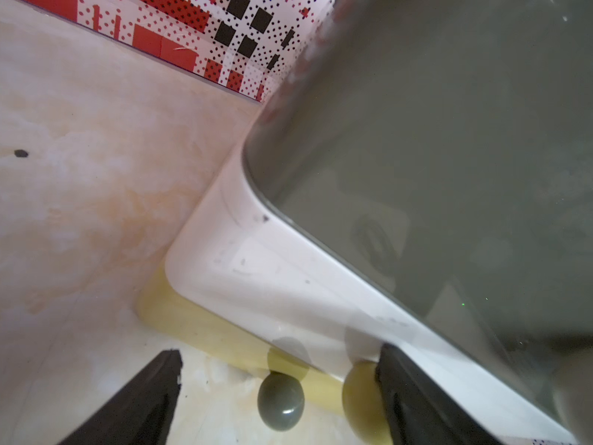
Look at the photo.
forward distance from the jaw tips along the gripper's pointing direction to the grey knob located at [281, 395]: 2.2 cm
